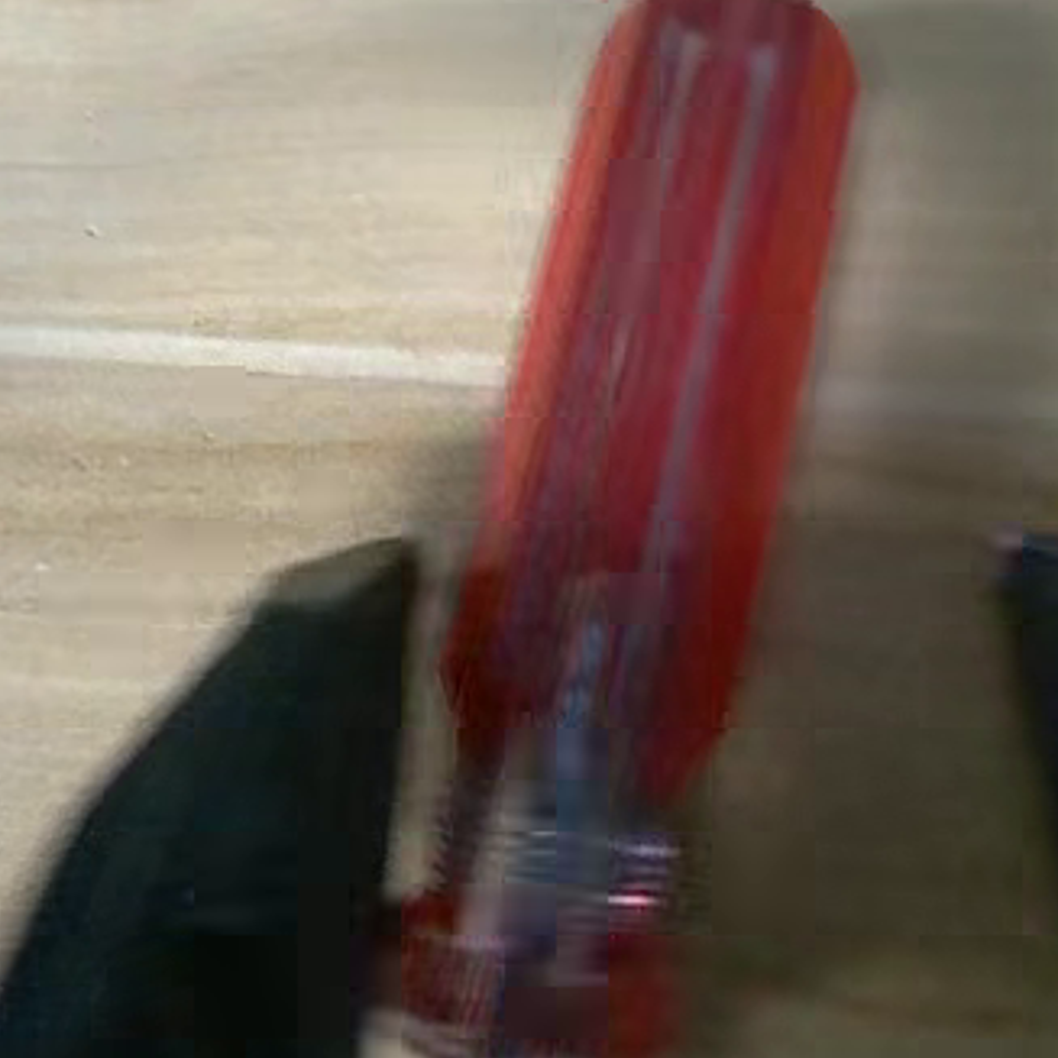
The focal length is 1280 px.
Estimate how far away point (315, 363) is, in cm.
12.5
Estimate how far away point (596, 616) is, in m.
0.096
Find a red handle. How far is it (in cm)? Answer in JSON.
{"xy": [658, 409], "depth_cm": 9.9}
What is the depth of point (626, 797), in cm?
9.4
